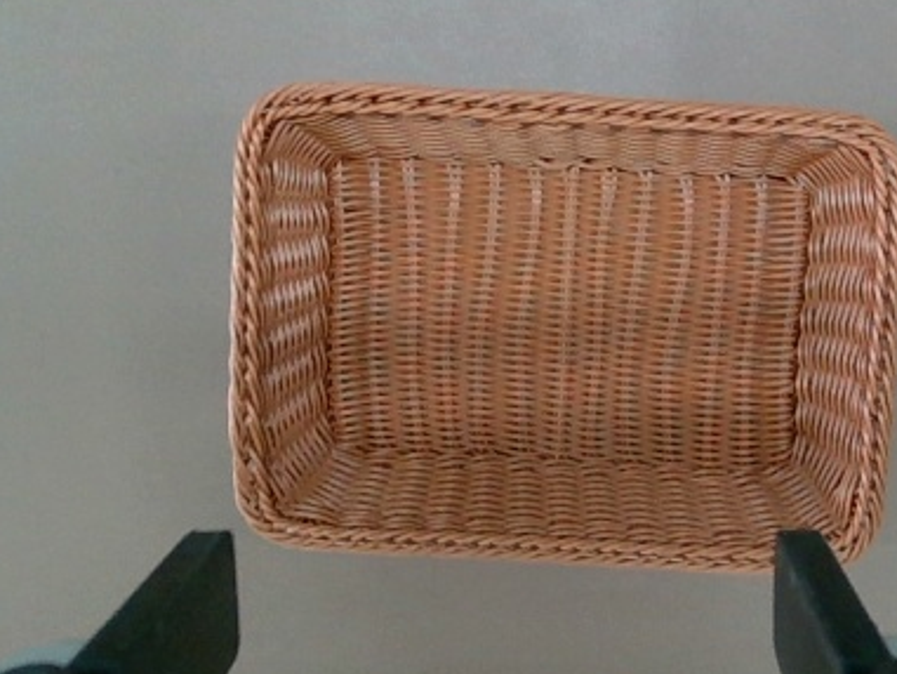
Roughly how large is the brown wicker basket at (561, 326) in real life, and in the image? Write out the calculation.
Physical size ≈ 34.1 cm
Opposite edges: (233, 309), (894, 345)
Size in pixels = √((894 − 233)² + (345 − 309)²) = 662 px
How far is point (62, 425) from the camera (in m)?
0.538
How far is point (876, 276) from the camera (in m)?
0.470
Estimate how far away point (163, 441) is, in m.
0.539
